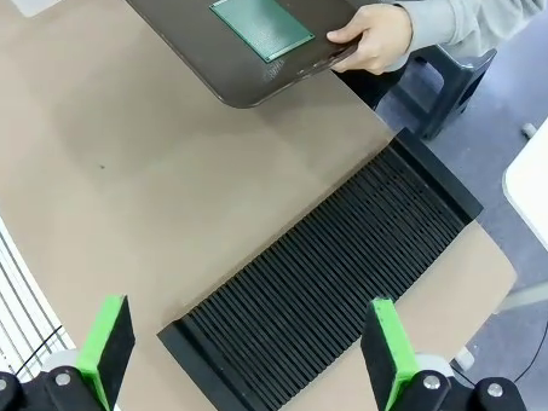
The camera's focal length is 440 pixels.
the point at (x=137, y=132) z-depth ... 26.1 inches.
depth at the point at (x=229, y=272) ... 24.0 inches.
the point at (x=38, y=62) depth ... 27.2 inches.
